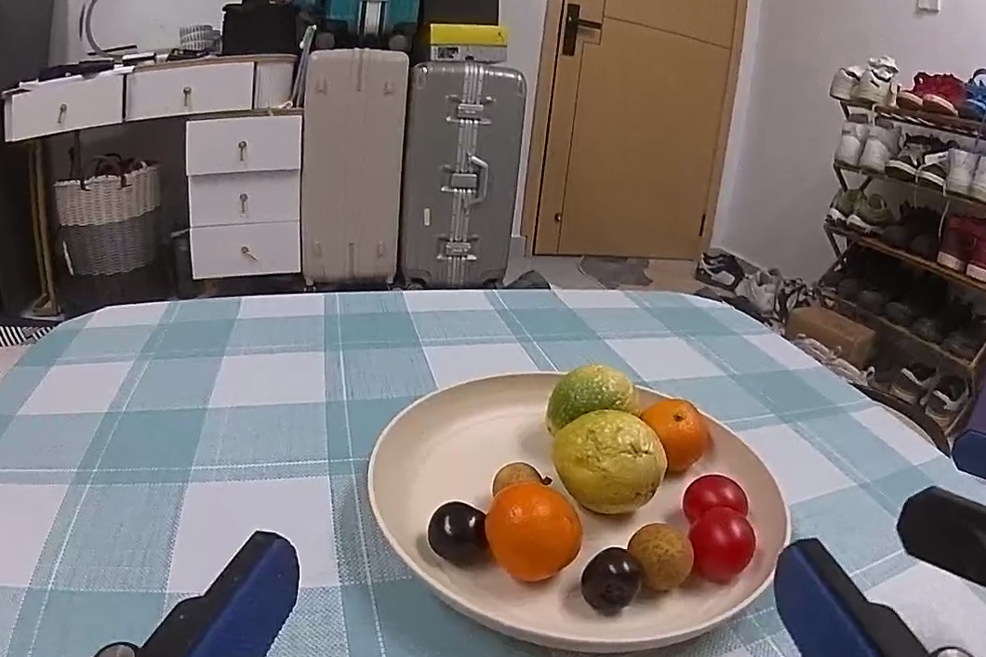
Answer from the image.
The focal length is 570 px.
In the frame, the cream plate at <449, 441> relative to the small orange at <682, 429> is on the left.
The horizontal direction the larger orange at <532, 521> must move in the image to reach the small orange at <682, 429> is right.
